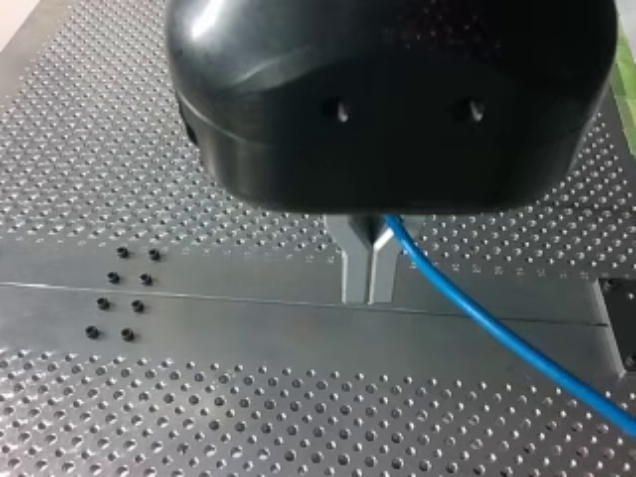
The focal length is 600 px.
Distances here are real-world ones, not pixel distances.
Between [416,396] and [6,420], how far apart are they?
12.50 inches

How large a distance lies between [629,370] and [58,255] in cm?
51.7

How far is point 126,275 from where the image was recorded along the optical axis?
0.561 m

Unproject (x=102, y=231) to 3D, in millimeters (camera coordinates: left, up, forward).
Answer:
(211, 7, 597)

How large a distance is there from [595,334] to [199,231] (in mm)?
378

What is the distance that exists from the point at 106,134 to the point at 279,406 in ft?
1.308

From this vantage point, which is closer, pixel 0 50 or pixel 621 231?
pixel 621 231

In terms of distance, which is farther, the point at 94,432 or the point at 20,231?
the point at 20,231

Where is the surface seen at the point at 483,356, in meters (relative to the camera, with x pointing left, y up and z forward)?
(-0.140, -0.100, 0.507)

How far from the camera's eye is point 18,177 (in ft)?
2.121

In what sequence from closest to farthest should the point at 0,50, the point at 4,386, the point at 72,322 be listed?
the point at 4,386, the point at 72,322, the point at 0,50

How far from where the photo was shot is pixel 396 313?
1.761 ft

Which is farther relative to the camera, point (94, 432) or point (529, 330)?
point (529, 330)

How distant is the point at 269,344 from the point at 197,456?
108mm

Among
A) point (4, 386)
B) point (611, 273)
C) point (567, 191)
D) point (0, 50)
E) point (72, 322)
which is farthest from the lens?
point (0, 50)

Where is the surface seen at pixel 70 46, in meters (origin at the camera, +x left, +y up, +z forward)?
(0.329, 0.255, 0.820)

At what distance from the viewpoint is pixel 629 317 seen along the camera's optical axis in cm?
53.2

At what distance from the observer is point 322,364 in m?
0.499

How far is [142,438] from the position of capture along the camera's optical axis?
0.454m

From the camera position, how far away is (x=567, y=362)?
1.657ft

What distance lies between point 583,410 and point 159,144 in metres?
0.506

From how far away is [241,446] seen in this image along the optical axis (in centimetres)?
45.1

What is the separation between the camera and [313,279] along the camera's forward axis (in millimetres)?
560
